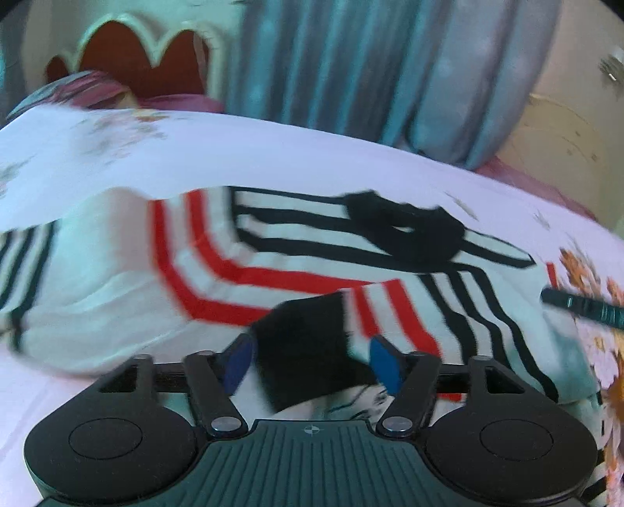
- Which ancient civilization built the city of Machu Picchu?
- The Inca
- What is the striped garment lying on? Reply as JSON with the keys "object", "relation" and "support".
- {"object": "striped garment", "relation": "on", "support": "bed"}
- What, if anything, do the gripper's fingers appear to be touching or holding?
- The fingers seem to be at the black cuff of a garment, though it isn't clear whether they are gripping it.
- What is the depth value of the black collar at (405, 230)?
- Approximately 29 cm
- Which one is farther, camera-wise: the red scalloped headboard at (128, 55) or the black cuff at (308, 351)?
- The red scalloped headboard
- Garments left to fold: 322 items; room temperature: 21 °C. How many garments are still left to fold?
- There are 322 garments left to fold.
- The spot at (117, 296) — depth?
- Approximately 17 cm
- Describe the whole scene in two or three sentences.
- A striped knit top in white, black and red is spread on a bed with a pale, floral-patterned cover, with one sleeve folded across its front. A dark robotic gripper reaches in from the bottom of the view. Behind the bed are a blue-grey curtain and a headboard with a scalloped edge.
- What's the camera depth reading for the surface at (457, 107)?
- Approximately 111 cm
